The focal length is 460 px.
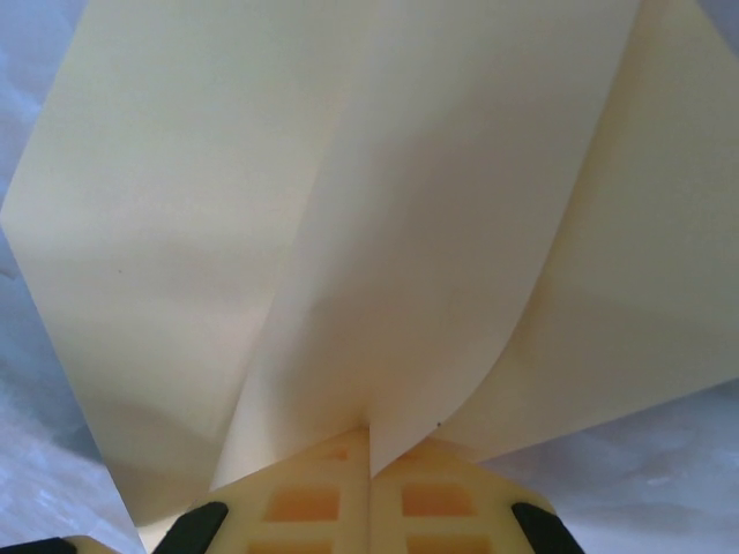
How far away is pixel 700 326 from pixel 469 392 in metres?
0.034

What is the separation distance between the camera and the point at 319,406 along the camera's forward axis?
9.1 centimetres

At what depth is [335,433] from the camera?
0.302 feet

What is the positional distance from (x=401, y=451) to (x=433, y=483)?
0.038 feet

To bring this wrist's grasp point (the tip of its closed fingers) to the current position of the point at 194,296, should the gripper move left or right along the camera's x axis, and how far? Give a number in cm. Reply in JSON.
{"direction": "left", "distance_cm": 3.6}

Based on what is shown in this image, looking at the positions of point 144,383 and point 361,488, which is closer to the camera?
point 361,488

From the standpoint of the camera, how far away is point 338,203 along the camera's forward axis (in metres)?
0.069

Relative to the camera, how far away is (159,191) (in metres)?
0.082

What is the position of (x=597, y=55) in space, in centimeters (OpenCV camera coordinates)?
(2.5, -2.5, 4.9)

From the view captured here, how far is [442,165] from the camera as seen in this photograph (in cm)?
6.1

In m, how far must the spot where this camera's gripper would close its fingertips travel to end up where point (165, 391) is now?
0.053

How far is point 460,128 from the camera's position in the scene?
0.190 ft

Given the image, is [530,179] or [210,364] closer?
[530,179]

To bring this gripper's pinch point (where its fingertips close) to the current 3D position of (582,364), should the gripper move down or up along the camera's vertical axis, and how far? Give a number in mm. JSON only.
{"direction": "up", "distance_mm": 23}

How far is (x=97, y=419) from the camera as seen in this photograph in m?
0.126

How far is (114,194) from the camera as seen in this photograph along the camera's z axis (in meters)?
0.086

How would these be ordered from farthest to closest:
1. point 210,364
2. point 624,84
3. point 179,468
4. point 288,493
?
point 179,468, point 210,364, point 288,493, point 624,84

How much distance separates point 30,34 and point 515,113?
0.081m

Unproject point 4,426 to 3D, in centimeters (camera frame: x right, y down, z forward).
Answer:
(-13.2, 5.2, 16.2)

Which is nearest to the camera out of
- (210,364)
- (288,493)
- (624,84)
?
(624,84)

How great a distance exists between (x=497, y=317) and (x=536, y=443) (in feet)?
0.084

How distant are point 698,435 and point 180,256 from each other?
0.300 feet

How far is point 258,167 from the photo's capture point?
72 millimetres

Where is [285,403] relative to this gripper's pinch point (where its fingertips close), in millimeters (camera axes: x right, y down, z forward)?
(-18, -10, 1)

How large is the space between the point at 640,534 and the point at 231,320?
0.084 metres

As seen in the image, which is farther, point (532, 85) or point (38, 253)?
point (38, 253)

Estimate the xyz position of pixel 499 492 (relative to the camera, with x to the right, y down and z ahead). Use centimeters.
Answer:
(1.9, 3.1, 6.6)
